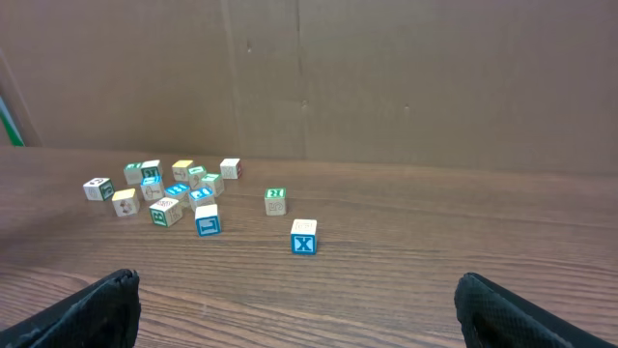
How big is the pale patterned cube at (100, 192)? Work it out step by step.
Physical span ≈ 4.2 cm
Opposite edges: (95, 178), (103, 200)
Span in pixels = sqrt((103 - 95)^2 + (200 - 178)^2) = 23 px
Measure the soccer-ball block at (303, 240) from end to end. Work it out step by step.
Physical span ≈ 4.1 cm
Opposite edges: (303, 219), (303, 253)
Span in pixels = 253 - 219 = 34 px
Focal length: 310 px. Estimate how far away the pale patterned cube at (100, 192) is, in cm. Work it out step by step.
Distance = focal length * physical span / span in pixels = 310 * 4.2 / 23 = 56.6 cm
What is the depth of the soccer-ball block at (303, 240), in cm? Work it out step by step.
Distance = focal length * physical span / span in pixels = 310 * 4.1 / 34 = 37.4 cm
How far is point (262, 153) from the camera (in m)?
0.679
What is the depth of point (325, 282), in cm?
34.3
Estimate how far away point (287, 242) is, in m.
0.412
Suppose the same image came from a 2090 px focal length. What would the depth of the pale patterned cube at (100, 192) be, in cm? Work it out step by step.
Distance = focal length * physical span / span in pixels = 2090 * 4.2 / 23 = 381.7 cm
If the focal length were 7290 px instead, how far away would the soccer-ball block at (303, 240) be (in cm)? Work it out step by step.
Distance = focal length * physical span / span in pixels = 7290 * 4.1 / 34 = 879.1 cm
